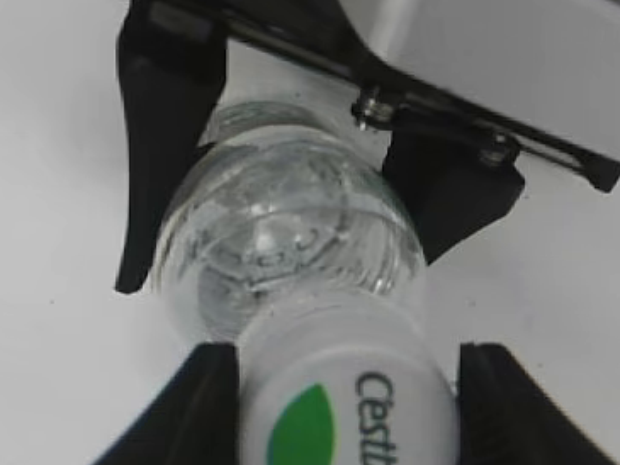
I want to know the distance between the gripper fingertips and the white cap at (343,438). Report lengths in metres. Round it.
0.01
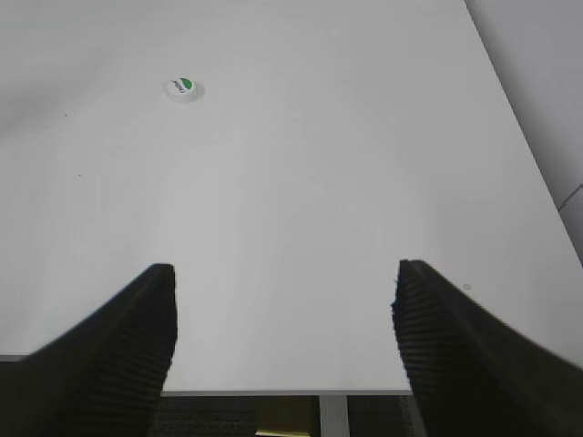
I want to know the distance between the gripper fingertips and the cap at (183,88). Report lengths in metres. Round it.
0.41
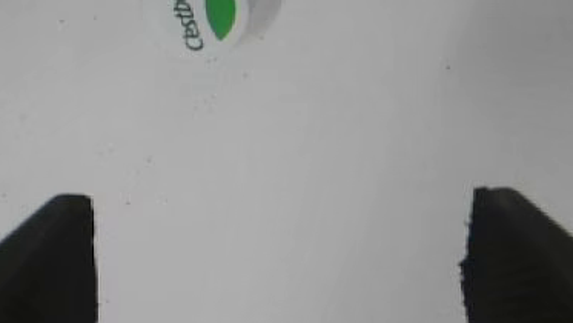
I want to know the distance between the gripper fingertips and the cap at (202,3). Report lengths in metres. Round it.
0.10
